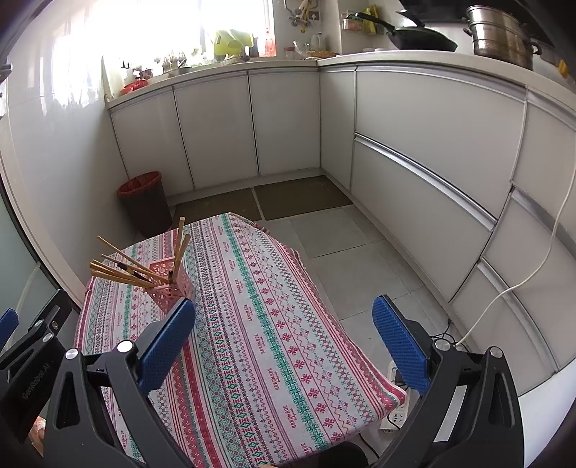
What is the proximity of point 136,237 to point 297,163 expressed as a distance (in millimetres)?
1064

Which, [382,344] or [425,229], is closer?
[382,344]

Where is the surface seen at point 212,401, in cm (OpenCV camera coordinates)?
(-11.7, 26.3, 27.2)

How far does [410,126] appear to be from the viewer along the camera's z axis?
554 millimetres

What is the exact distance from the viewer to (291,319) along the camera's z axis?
393 mm

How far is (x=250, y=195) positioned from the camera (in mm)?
1302

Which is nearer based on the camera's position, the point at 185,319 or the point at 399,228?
the point at 185,319

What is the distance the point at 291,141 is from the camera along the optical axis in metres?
1.227

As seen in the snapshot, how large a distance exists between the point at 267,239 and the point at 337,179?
2.544ft

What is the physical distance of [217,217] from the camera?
2.144ft

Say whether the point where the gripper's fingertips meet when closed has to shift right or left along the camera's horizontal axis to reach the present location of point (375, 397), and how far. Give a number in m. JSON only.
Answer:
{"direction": "right", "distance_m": 0.140}

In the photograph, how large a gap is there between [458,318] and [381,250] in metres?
0.444

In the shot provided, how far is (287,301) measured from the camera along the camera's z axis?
425 millimetres

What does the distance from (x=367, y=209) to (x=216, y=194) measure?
895 millimetres

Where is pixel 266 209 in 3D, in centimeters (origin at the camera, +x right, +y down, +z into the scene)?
(-9.5, -15.2, 118.3)

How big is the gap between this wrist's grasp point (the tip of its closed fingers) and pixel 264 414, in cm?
26.7

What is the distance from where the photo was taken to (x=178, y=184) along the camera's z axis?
1198mm

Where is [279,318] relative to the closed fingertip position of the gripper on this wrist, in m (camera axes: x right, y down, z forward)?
(-0.011, 0.114, 0.269)

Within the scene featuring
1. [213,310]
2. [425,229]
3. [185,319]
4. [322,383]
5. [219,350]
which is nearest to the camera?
[185,319]

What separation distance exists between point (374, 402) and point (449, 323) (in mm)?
536

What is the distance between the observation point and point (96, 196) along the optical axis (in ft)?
2.342

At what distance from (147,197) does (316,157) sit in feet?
3.337

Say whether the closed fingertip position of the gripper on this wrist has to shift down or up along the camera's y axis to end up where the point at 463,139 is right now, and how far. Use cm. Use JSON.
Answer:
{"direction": "up", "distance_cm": 28.2}

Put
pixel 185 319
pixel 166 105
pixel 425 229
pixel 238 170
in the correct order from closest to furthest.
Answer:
pixel 185 319 < pixel 425 229 < pixel 166 105 < pixel 238 170

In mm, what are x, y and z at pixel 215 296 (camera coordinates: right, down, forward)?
(-146, 124, 443)

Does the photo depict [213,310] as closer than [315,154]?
Yes

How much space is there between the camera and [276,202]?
4.027 feet
